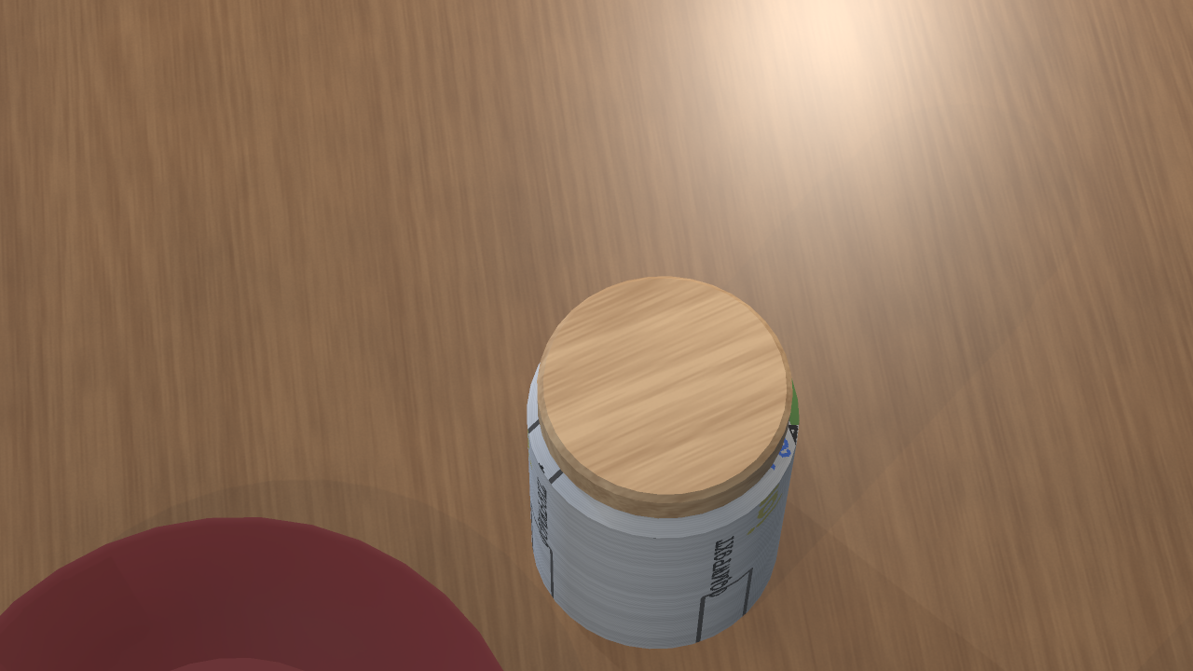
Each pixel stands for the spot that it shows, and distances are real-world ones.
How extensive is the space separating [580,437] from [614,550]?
0.043 meters

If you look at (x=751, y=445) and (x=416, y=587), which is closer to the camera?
(x=751, y=445)

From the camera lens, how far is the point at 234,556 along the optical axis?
33.35 inches

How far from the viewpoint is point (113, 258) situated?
92.4 centimetres

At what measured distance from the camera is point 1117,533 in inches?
34.38

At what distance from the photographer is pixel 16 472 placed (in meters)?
0.882

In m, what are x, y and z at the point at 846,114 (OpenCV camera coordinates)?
(0.097, -0.085, 0.957)

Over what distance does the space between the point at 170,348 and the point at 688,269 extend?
0.633ft

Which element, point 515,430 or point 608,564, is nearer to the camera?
point 608,564

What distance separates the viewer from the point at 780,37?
974 mm

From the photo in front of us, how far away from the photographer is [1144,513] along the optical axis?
0.877 meters

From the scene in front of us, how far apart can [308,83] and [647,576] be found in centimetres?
27.7

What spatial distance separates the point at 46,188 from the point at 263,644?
20.9 centimetres

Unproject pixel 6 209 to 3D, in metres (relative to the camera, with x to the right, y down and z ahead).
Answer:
(-0.222, -0.048, 0.934)

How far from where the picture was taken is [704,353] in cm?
77.2

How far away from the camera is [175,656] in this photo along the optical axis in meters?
0.843

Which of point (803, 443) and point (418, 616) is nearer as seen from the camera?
point (418, 616)
